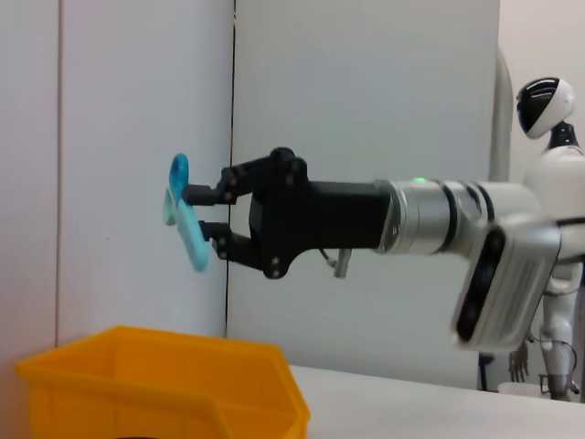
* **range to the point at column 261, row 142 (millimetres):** 891
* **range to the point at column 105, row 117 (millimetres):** 592
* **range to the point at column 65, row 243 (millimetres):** 549
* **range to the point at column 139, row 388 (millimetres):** 424
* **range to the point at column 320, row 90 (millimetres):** 854
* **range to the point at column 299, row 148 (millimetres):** 873
